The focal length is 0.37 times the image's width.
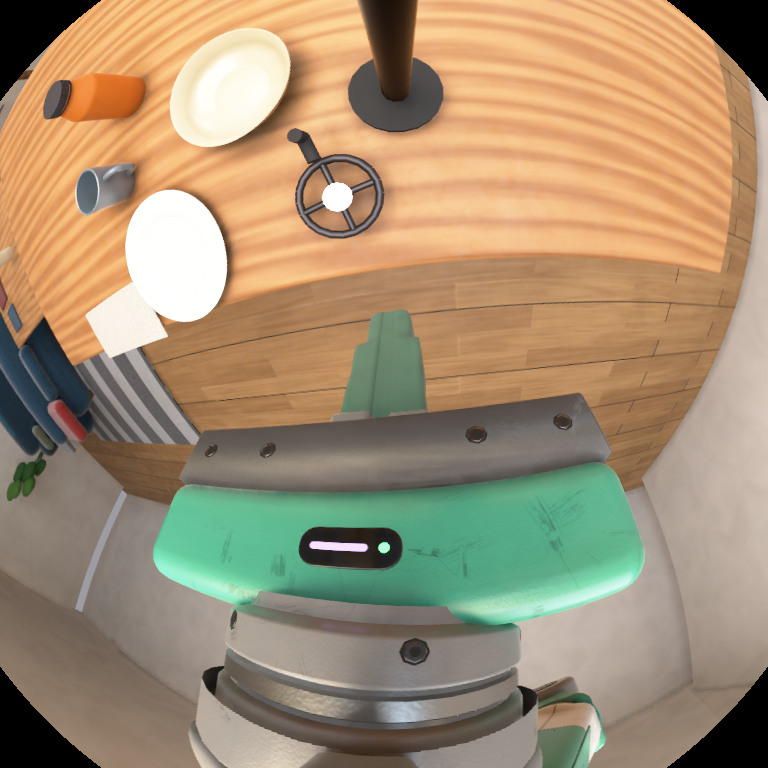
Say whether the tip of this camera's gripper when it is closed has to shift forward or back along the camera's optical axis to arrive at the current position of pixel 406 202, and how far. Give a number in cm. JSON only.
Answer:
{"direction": "forward", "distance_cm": 19.8}

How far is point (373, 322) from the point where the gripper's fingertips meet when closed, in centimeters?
1.7

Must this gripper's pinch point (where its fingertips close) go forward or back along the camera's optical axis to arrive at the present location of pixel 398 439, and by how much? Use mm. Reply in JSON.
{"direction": "back", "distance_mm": 87}

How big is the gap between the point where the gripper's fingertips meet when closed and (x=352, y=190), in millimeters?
272

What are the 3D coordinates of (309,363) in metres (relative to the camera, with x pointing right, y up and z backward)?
(-0.395, 0.109, -1.486)

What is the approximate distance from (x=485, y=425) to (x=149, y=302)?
651mm

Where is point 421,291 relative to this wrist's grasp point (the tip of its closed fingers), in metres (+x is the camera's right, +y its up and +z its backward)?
(0.158, 0.372, -1.048)

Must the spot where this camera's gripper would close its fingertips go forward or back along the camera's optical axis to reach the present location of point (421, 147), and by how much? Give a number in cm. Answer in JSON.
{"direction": "forward", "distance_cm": 14.3}

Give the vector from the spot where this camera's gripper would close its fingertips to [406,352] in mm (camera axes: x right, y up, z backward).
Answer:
(4, -18, 40)

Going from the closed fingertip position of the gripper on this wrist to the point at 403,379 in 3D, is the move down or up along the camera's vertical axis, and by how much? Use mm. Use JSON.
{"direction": "down", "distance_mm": 28}

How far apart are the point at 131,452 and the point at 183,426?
1.607 metres

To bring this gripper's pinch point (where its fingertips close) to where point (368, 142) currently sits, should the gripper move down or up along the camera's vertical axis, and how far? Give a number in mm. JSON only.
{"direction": "up", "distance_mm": 296}

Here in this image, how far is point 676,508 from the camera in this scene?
1.582 metres

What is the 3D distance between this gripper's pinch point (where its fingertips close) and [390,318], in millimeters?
13

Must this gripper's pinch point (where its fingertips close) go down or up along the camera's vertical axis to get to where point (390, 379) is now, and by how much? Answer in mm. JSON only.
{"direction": "down", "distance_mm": 28}

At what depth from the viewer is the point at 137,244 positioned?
35.5cm

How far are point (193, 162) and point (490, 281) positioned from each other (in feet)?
3.773

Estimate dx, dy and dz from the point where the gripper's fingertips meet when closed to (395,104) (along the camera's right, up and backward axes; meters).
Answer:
(0.010, 0.327, -0.093)

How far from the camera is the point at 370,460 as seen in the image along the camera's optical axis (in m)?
0.060

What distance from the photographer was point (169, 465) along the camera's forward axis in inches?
97.93
